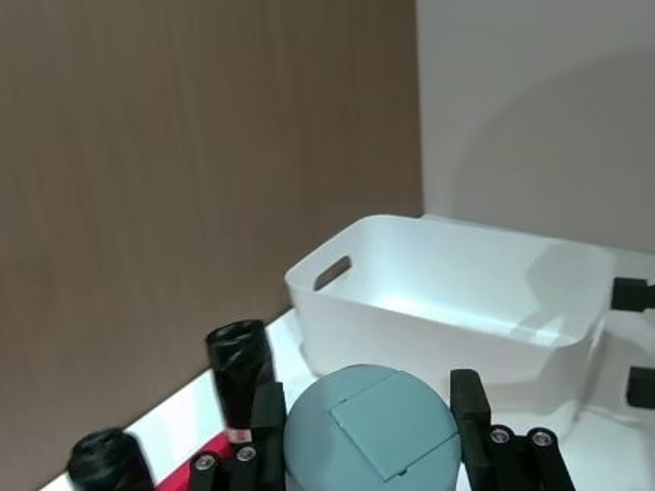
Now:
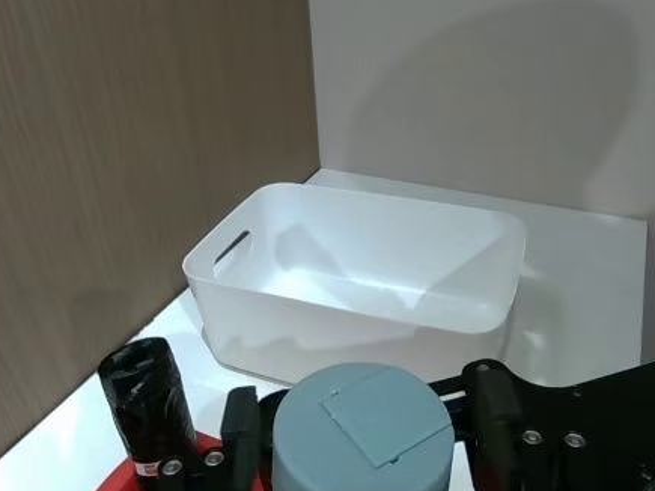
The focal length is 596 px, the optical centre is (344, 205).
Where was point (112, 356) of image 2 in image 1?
[218, 330]
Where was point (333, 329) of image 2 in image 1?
[417, 338]
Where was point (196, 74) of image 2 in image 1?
[310, 114]
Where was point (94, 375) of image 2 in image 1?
[202, 375]
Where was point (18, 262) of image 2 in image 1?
[150, 260]
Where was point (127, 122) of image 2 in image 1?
[248, 151]
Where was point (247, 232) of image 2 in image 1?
[347, 257]
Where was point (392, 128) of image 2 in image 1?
[493, 175]
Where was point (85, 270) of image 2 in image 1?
[202, 276]
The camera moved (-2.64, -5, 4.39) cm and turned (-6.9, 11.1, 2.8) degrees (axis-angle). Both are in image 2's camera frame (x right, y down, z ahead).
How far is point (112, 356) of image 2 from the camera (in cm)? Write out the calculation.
Match in image 1: (218, 330)
Lens distortion: small
Corrected for the turn = (218, 330) rotated by (6.9, -11.1, -2.8) degrees = (99, 271)
Parallax in y = 271 − 356 = -85 px
Pixels from centre = 271 − 205 = 66 px
Depth = (focal length × move down − pixels from centre × move ahead) ÷ parallax = (596 × (-5) − 66 × 4.39) ÷ (-85) = (-2980 − 289.74) ÷ (-85) = -3269.74 ÷ (-85) = 38.5 cm
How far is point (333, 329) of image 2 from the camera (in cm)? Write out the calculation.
Match in image 1: (417, 338)
Lens distortion: small
Corrected for the turn = (417, 338) rotated by (6.9, -11.1, -2.8) degrees = (305, 263)
Parallax in y = 263 − 329 = -66 px
Pixels from centre = 263 − 205 = 58 px
Depth = (focal length × move down − pixels from centre × move ahead) ÷ parallax = (596 × (-5) − 58 × 4.39) ÷ (-66) = (-2980 − 254.62) ÷ (-66) = -3234.62 ÷ (-66) = 49.0 cm
